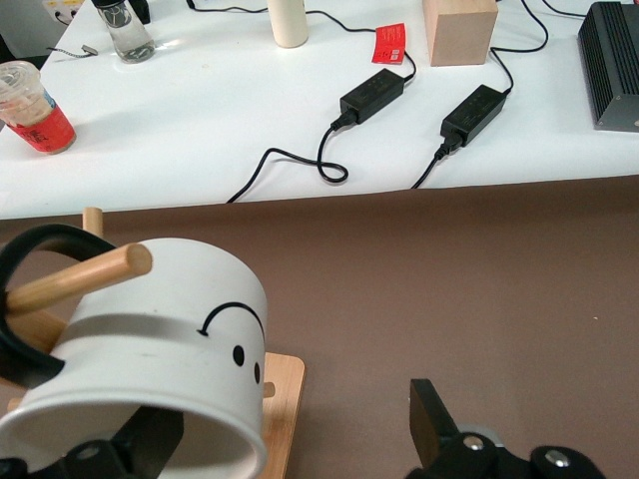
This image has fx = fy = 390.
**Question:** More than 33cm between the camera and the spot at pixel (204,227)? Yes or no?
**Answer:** Yes

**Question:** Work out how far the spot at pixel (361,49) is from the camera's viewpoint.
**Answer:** Approximately 72.8cm

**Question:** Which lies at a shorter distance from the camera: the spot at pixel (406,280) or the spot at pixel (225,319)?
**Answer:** The spot at pixel (225,319)

